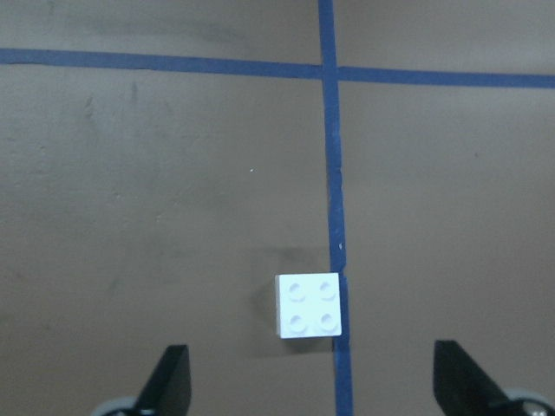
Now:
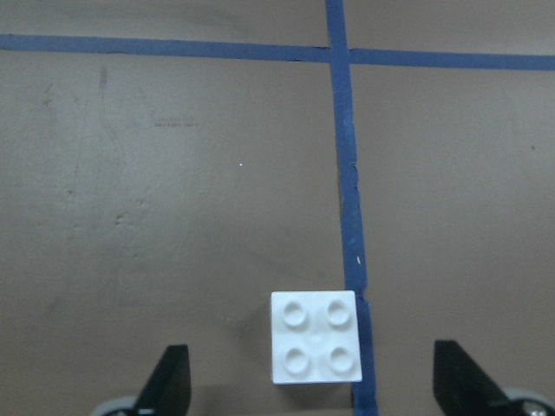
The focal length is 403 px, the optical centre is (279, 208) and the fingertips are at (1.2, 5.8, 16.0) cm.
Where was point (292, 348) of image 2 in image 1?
[294, 314]
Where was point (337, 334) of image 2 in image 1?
[325, 304]
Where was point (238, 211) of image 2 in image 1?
[250, 208]
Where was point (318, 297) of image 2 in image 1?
[313, 279]
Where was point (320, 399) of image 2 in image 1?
[310, 346]
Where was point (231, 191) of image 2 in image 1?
[244, 192]
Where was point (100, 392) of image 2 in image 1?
[155, 347]
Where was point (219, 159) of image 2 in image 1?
[234, 165]
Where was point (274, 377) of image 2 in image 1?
[281, 334]
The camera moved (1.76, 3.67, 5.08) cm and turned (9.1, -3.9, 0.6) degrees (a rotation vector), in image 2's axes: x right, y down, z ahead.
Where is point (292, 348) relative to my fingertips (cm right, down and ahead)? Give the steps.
Match in image 1: (294, 314)
Lens distortion: small
Corrected for the turn = (294, 314) rotated by (-9.1, 3.9, -0.6) degrees = (325, 387)
Shift in y = 387 - 348 = 39 px
Pixels from centre = 387 - 208 = 179 px
Depth = (focal length * move down - pixels from centre * move ahead) / shift = (403 * 3.67 - 179 * 5.08) / 39 = (1479.01 - 909.32) / 39 = 569.69 / 39 = 14.6 cm
Right of the camera = (x - centre x) * depth / focal length = (292 - 279) * 14.6 / 403 = 0.5 cm
Down from the camera = (y - centre y) * depth / focal length = (348 - 208) * 14.6 / 403 = 5.1 cm
From the fingertips = (right, down, depth) - fingertips = (0.5, 5.1, 14.6) - (1.2, 5.8, 16.0) = (-0.7, -0.7, -1.4) cm
Between the fingers? yes
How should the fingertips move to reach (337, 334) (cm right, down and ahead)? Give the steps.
Match in image 1: (325, 304)
Lens distortion: small
Corrected for the turn = (325, 304) rotated by (-9.1, 3.9, -0.6) degrees = (358, 376)
Shift in y = 376 - 334 = 42 px
Pixels from centre = 376 - 208 = 168 px
Depth = (focal length * move down - pixels from centre * move ahead) / shift = (403 * 3.67 - 168 * 5.08) / 42 = (1479.01 - 853.44) / 42 = 625.57 / 42 = 14.9 cm
Right of the camera = (x - centre x) * depth / focal length = (337 - 279) * 14.9 / 403 = 2.1 cm
Down from the camera = (y - centre y) * depth / focal length = (334 - 208) * 14.9 / 403 = 4.7 cm
From the fingertips = (right, down, depth) - fingertips = (2.1, 4.7, 14.9) - (1.2, 5.8, 16.0) = (0.9, -1.1, -1.1) cm
Between the fingers? maybe
